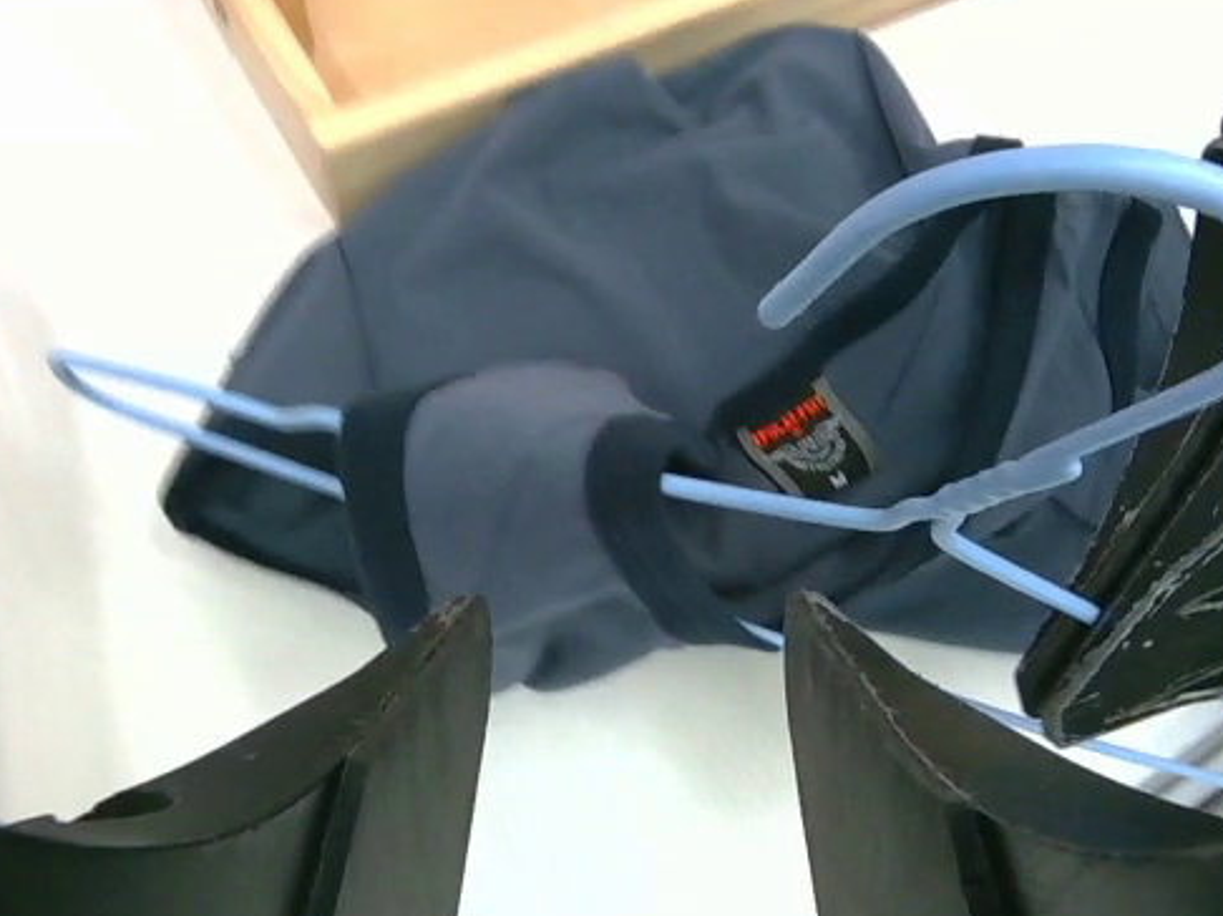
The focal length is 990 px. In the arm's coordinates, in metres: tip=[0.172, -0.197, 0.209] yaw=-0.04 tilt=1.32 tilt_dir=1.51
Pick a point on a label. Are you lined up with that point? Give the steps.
Label: at (814, 451)
Going straight down, the gripper lands at: (582, 808)
Gap right in the image ≈ 0.077 m
Gap up in the image ≈ 0.119 m
Image right, in the arm's axes = (cos(yaw), sin(yaw)) = (cos(-0.04), sin(-0.04)) = (0.999, -0.040)
Image up, in the arm's axes = (-sin(yaw), cos(yaw)) = (0.040, 0.999)
Move = gap right * image right + gap up * image up = 0.077 * (0.999, -0.040) + 0.119 * (0.040, 0.999) = (0.082, 0.116) m
Goal = tip + move = (0.172, -0.197) + (0.082, 0.116) = (0.254, -0.081) m
Distance to move = sqrt(0.082^2 + 0.116^2) = 0.142 m
Lined up (within 0.02 m)? 0.142 >= 0.02, so no
